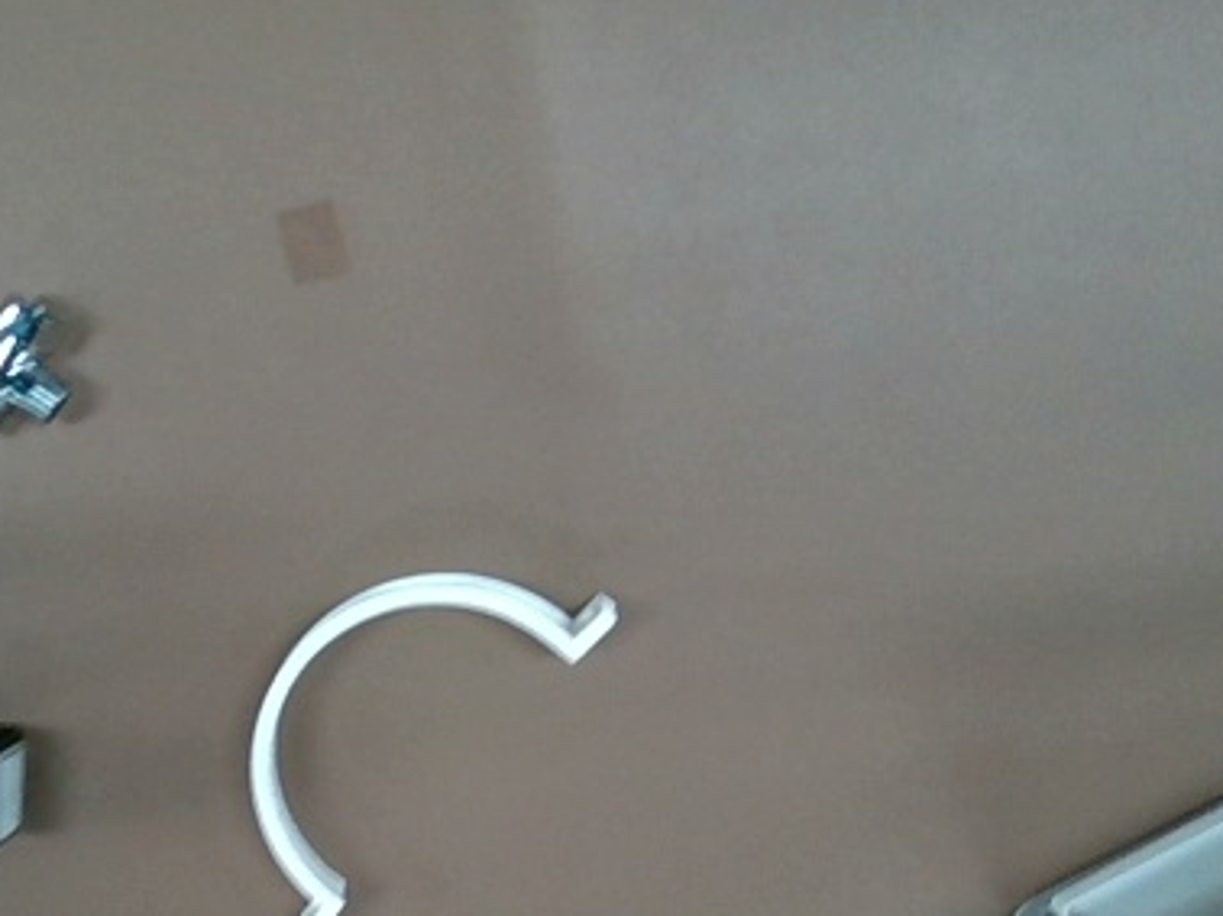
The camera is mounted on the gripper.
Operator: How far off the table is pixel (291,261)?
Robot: 0.000 meters
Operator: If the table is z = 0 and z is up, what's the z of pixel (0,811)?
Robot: 0.021 meters
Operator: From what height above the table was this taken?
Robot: 0.526 meters
